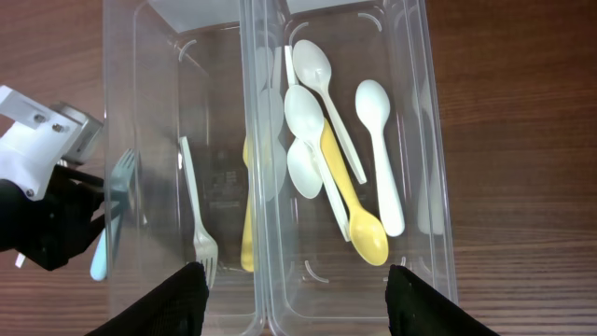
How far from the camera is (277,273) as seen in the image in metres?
0.278

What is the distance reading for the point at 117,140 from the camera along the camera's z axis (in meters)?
0.269

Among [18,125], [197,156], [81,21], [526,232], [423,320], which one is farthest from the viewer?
[81,21]

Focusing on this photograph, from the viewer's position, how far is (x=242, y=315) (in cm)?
31.9

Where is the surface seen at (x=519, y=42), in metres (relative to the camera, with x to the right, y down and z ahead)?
(0.222, -0.124, 0.298)

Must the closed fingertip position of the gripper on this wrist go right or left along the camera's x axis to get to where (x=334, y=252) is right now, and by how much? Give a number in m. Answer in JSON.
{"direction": "right", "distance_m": 0.040}

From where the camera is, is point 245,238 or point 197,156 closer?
point 245,238

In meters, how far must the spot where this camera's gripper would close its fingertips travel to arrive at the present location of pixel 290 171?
0.214

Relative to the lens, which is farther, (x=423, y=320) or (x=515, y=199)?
(x=515, y=199)

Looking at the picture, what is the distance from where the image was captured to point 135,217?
0.964 feet

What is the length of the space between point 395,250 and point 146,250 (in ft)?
0.835

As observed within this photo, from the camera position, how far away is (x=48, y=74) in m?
0.392

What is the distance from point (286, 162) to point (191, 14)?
7.47 inches

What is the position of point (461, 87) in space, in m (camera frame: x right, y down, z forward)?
(0.167, -0.080, 0.303)

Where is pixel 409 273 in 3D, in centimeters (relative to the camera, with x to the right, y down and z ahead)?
(3.2, 3.0, 8.4)

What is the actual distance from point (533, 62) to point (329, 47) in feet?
0.659

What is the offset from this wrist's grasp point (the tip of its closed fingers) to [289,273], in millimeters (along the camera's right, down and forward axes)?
(-6, 75, 220)

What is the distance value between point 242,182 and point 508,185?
0.875ft

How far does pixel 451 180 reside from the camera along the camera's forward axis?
297 mm

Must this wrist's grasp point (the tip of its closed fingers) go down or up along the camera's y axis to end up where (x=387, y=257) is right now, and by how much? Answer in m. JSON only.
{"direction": "down", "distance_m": 0.051}

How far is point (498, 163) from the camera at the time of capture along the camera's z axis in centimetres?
29.1

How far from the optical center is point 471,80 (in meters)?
0.302

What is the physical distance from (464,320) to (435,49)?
1.029 ft

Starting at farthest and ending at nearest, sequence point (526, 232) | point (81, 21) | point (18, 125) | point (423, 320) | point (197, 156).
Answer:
point (81, 21) → point (197, 156) → point (526, 232) → point (18, 125) → point (423, 320)

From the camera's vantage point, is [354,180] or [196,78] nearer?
[354,180]

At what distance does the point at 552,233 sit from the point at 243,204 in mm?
300

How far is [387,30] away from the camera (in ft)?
1.050
